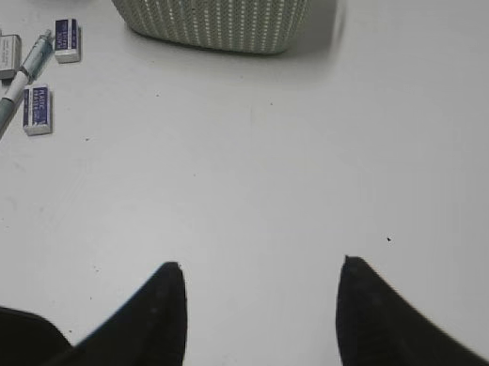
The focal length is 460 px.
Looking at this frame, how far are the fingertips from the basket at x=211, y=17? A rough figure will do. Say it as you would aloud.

three hundred forty-eight millimetres

